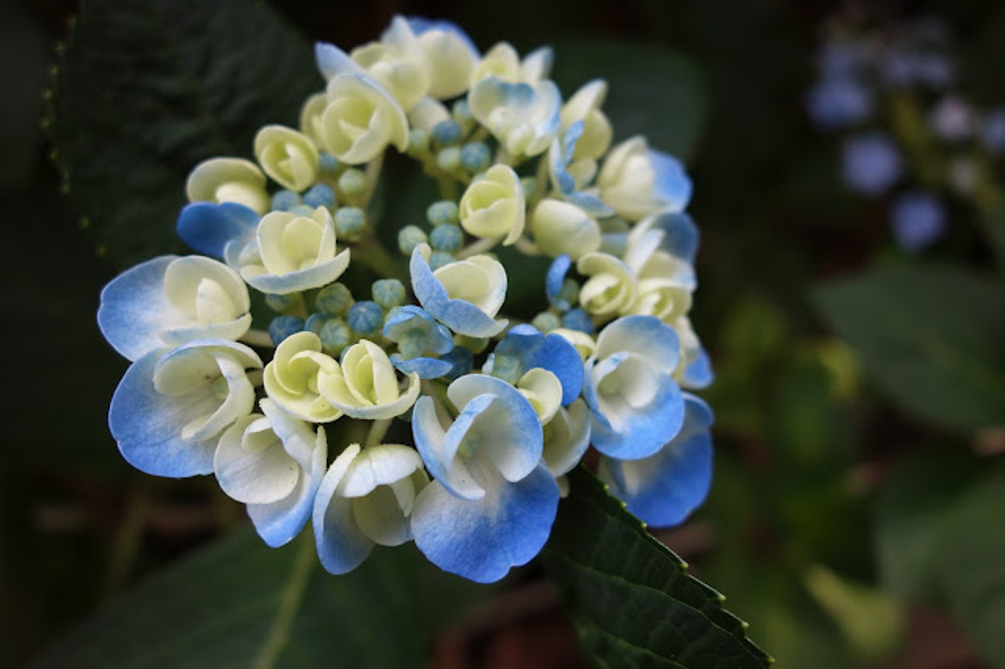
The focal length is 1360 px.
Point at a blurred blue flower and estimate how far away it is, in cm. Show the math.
Location: (870, 162)
Endpoints: (867, 134), (873, 193)
Apparent size = √((873 - 867)² + (193 - 134)²) = 59 px
Physical size ≈ 1.9 cm
Depth = focal length × physical size / apparent size = 1360 × 1.9 / 59 = 43.8 cm
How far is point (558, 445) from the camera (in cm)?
20.9
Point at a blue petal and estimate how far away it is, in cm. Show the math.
Location: (486, 525)
Endpoints: (415, 542), (556, 508)
Apparent size = √((556 - 415)² + (542 - 508)²) = 145 px
Physical size ≈ 2.2 cm
Depth = focal length × physical size / apparent size = 1360 × 2.2 / 145 = 20.6 cm
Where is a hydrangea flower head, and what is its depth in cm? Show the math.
Location: (423, 314)
Endpoints: (131, 366), (691, 267)
Apparent size = √((691 - 131)² + (366 - 267)²) = 569 px
Physical size ≈ 8.9 cm
Depth = focal length × physical size / apparent size = 1360 × 8.9 / 569 = 21.3 cm
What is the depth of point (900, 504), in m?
0.37
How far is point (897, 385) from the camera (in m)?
0.36
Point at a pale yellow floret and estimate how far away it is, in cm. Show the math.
Location: (368, 383)
Endpoints: (322, 372), (416, 398)
Apparent size = √((416 - 322)² + (398 - 372)²) = 98 px
Physical size ≈ 1.4 cm
Depth = focal length × physical size / apparent size = 1360 × 1.4 / 98 = 19.4 cm
